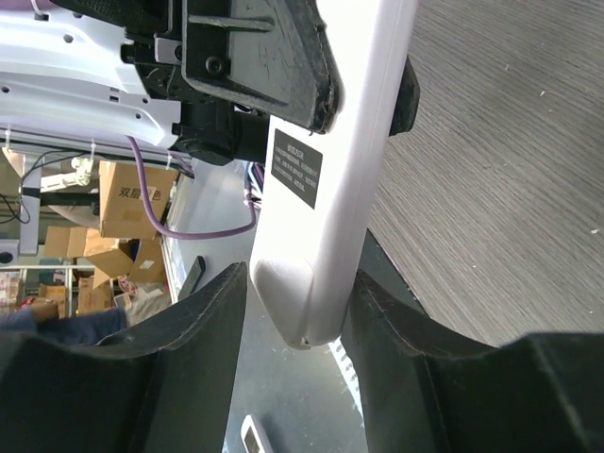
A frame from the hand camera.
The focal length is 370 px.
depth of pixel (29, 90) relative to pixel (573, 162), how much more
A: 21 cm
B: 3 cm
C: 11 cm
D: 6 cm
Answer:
C
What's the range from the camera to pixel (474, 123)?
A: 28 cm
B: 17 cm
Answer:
A
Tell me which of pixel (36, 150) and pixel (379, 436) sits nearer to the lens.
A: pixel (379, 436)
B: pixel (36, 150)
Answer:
A
